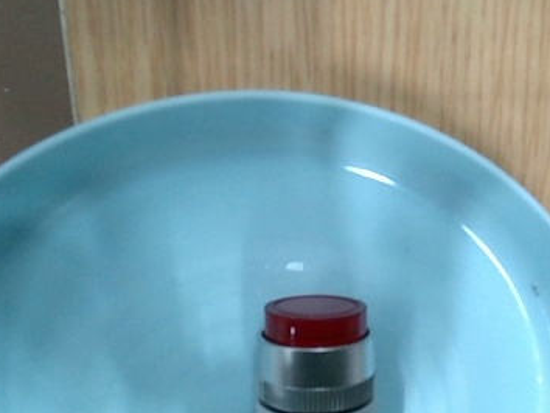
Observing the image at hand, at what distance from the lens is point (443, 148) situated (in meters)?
0.129

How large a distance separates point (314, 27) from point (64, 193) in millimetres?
69

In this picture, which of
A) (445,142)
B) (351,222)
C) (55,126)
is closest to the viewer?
(445,142)

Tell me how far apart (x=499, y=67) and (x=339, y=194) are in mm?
50

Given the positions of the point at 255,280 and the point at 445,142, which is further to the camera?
the point at 255,280

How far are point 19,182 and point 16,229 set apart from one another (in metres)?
0.017

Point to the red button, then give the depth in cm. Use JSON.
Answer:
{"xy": [316, 381], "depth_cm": 12.7}

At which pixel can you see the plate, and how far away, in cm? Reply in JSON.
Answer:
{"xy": [89, 334], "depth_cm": 16.0}

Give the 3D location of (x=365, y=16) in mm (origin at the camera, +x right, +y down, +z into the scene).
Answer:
(21, -44, 142)

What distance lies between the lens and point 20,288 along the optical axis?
156mm

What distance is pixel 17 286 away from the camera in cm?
15.6

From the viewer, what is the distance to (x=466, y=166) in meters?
0.131

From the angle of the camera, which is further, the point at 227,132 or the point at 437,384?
the point at 437,384

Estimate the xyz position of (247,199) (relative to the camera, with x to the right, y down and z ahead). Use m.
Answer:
(-0.006, -0.001, 0.147)

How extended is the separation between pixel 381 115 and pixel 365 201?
26mm

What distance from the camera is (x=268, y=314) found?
0.135 m

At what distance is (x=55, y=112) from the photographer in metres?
0.298

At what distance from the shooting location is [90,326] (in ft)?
0.523

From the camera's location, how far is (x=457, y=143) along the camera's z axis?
0.420ft
